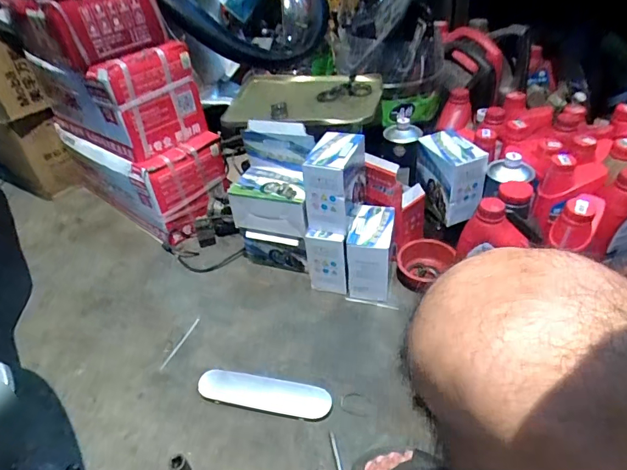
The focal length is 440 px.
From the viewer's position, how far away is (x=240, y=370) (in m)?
0.773

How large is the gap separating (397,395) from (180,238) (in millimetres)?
643

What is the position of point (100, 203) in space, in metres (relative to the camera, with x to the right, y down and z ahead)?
(-0.649, -0.096, 1.329)

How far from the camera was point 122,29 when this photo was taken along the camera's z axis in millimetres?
909

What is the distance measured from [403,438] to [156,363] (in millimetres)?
454

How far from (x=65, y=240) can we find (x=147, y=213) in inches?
10.50

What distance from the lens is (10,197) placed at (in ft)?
4.648

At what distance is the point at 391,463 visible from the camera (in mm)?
593

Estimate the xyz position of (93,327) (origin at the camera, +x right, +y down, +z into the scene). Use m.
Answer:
(-0.443, 0.187, 0.882)

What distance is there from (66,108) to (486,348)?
4.052 feet

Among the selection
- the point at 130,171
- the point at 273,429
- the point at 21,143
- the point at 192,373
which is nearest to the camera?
the point at 273,429

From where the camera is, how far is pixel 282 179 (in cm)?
89.3

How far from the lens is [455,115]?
1083mm

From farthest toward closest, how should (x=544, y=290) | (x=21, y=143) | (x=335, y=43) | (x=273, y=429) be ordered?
(x=335, y=43), (x=21, y=143), (x=273, y=429), (x=544, y=290)

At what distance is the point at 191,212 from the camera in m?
1.070

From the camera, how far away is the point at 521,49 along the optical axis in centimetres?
129.9

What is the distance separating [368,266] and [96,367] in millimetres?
537

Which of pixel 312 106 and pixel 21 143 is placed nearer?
pixel 312 106

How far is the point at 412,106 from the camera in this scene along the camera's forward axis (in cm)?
104.0

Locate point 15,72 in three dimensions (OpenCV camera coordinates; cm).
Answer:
(-76.7, -41.8, 112.3)

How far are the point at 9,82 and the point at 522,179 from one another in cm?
123.2

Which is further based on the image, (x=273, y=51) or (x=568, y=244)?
(x=273, y=51)

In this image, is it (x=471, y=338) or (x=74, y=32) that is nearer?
(x=471, y=338)
